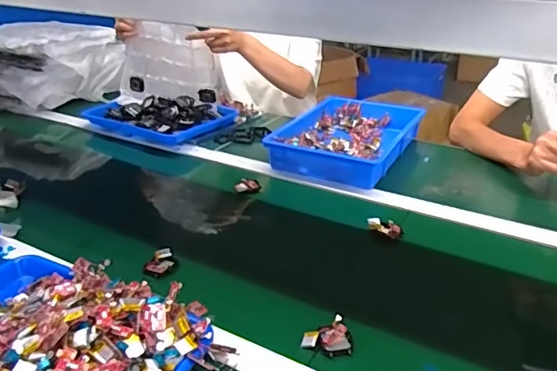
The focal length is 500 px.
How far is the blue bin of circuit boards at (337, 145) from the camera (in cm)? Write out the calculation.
Edge pixels: (266, 136), (402, 154)
Actual size ≈ 30.2 cm
Size in the image = √((402 - 266)² + (154 - 136)²) = 137 px
Depth = focal length · actual size / size in the image = 500 · 30.2 / 137 = 110.2 cm
